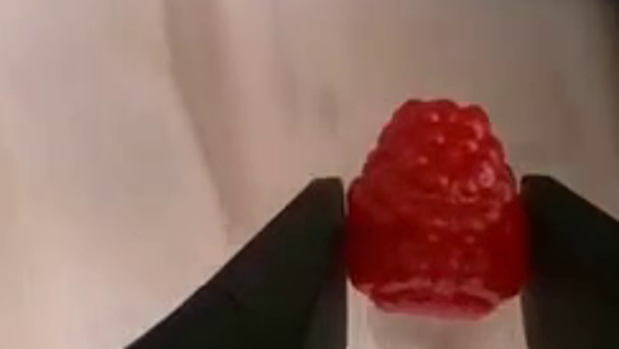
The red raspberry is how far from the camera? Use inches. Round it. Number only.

4

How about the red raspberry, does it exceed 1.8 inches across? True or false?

false

